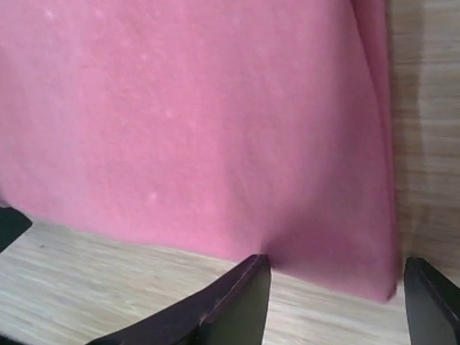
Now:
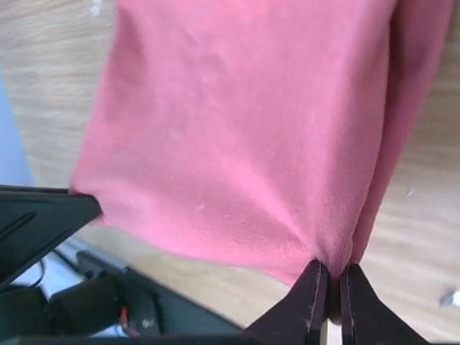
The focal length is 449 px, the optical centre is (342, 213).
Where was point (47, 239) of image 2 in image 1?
moved
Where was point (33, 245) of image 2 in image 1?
moved
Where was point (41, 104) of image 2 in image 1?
out of view
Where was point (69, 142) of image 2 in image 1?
out of view
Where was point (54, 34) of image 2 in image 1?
out of view
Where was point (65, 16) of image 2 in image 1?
out of view
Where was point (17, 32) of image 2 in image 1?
out of view
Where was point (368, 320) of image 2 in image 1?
on the gripper
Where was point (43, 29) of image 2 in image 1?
out of view
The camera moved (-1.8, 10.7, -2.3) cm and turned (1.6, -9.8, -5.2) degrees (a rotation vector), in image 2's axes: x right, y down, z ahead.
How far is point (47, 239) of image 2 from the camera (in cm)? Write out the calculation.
Match in image 1: it moved, so can't triangulate
Estimated depth ≈ 27.9 cm
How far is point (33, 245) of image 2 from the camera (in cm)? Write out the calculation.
Match in image 1: it moved, so can't triangulate
Estimated depth ≈ 27.5 cm
